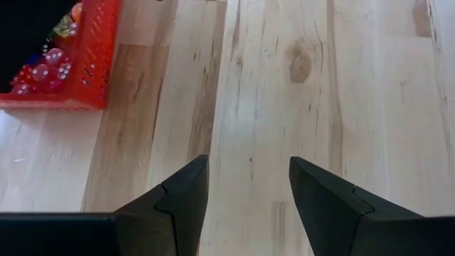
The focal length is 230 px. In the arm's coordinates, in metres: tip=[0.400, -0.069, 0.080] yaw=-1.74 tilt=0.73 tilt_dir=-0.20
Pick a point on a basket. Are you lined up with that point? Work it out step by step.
Basket: pixel (84, 64)
Spot straight below the gripper: (241, 188)
Offset right in the picture ≈ -0.107 m
Offset up in the picture ≈ 0.076 m
Picture right, in the arm's axes = (cos(yaw), sin(yaw)) = (cos(-1.74), sin(-1.74)) = (-0.168, -0.986)
Picture up, in the arm's axes = (-sin(yaw), cos(yaw)) = (0.986, -0.168)
Move = offset right × picture right + offset up × picture up = -0.107 × (-0.168, -0.986) + 0.076 × (0.986, -0.168) = (0.093, 0.093) m
New position = tip + move = (0.400, -0.069) + (0.093, 0.093) = (0.493, 0.024) m
Distance to move = √(0.093² + 0.093²) = 0.132 m
Lined up (within 0.02 m)? 0.132 ≥ 0.02, so no
